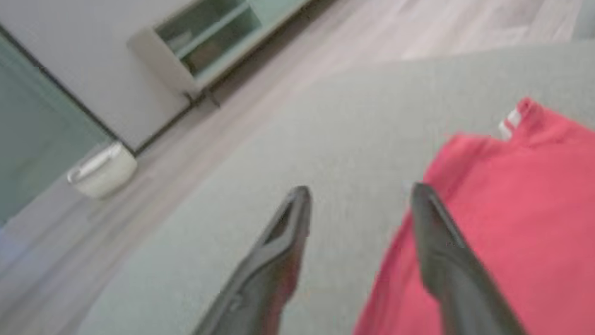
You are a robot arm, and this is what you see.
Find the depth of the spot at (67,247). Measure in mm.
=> about 1723 millimetres
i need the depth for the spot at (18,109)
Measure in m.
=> about 2.127 metres
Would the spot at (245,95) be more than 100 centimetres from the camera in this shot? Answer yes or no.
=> yes
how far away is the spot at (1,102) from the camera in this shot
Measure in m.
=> about 2.071 metres
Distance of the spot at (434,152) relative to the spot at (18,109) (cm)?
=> about 249.6 centimetres
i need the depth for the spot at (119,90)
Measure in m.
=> about 2.008 metres
